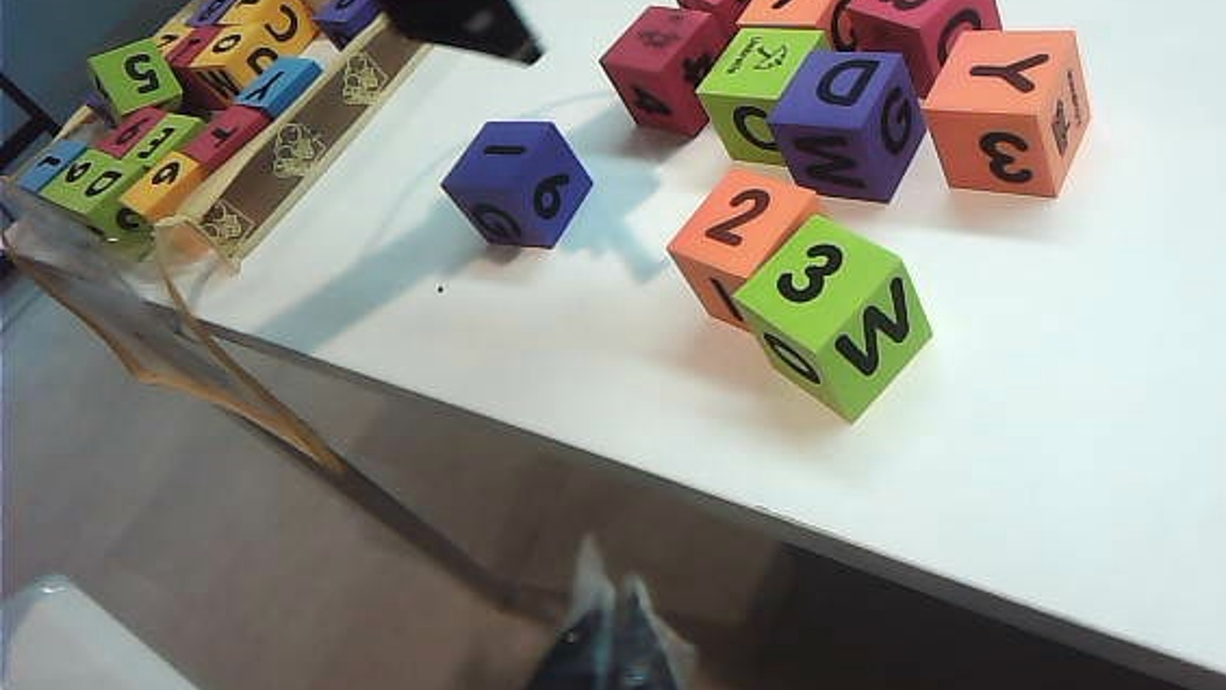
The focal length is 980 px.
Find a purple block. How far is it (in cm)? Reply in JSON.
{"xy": [847, 120], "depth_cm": 43.9}
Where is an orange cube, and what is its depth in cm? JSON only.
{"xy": [1005, 107], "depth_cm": 40.5}
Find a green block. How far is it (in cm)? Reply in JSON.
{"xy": [832, 309], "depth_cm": 37.0}
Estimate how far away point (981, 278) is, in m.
0.415
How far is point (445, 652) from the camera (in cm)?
125.3
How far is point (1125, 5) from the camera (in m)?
0.490
